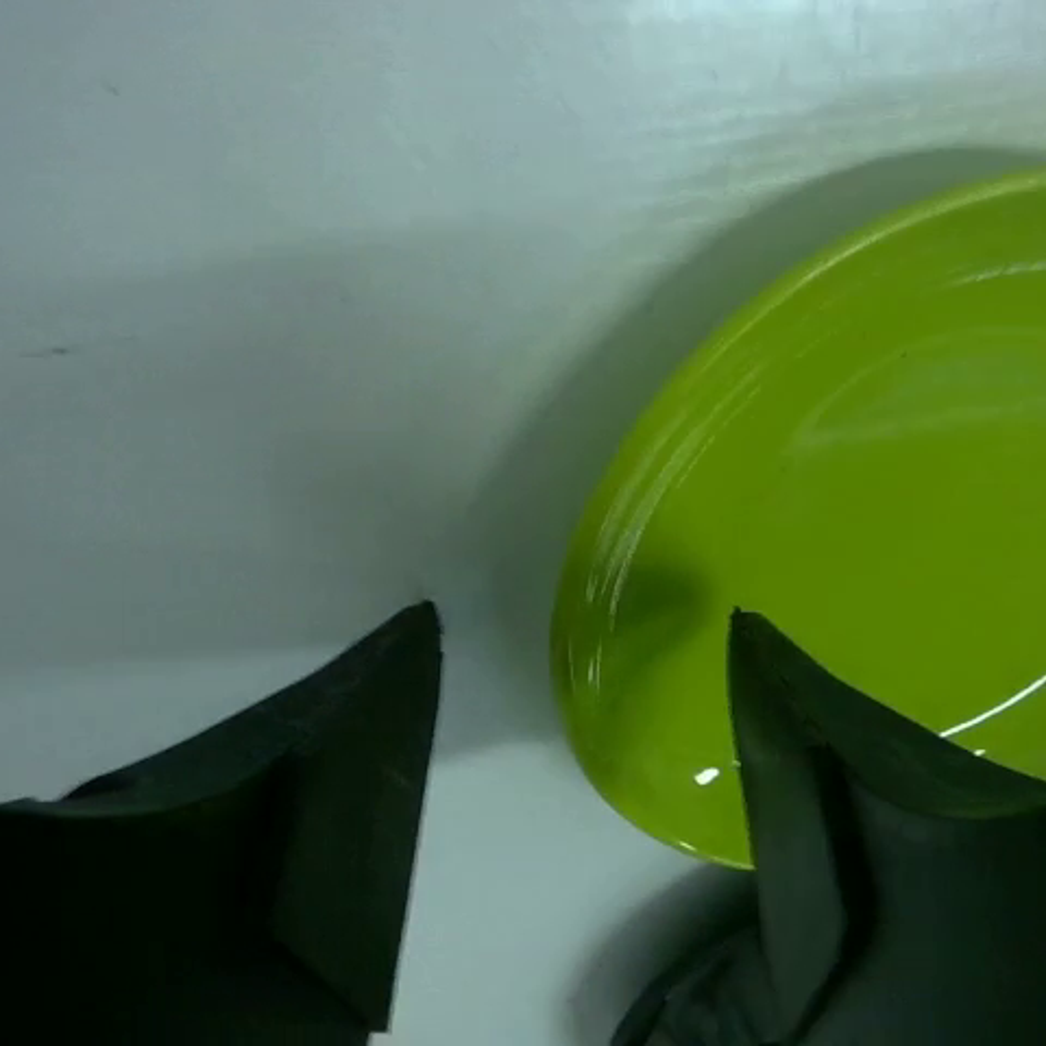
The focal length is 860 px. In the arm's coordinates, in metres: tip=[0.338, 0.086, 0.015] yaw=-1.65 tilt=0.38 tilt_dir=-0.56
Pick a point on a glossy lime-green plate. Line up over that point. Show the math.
Glossy lime-green plate: pixel (999, 452)
Going straight down, the gripper lands at: (588, 630)
Gap right in the image ≈ 0.075 m
Gap up in the image ≈ 0.026 m
Image right, in the arm's axes = (cos(yaw), sin(yaw)) = (cos(-1.65), sin(-1.65)) = (-0.079, -0.997)
Image up, in the arm's axes = (-sin(yaw), cos(yaw)) = (0.997, -0.079)
Move = gap right × image right + gap up × image up = 0.075 × (-0.079, -0.997) + 0.026 × (0.997, -0.079) = (0.020, -0.077) m
New position = tip + move = (0.338, 0.086) + (0.020, -0.077) = (0.358, 0.009) m
Length of the move = √(0.020² + (-0.077)²) = 0.080 m
Lined up before the move (within 0.02 m)? 0.080 ≥ 0.02, so no
